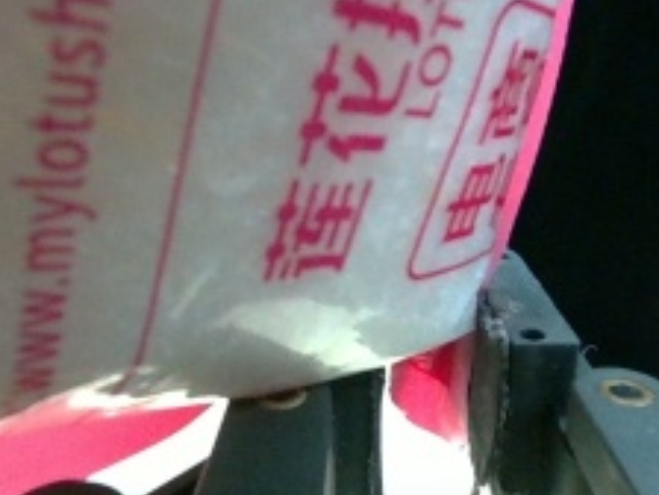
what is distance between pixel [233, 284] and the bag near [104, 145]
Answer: Approximately 1.8 centimeters
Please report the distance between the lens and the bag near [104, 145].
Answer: Approximately 4.9 centimeters
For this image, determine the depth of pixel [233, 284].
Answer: Approximately 6.1 centimeters
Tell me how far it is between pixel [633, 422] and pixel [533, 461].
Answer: Approximately 1.7 centimeters
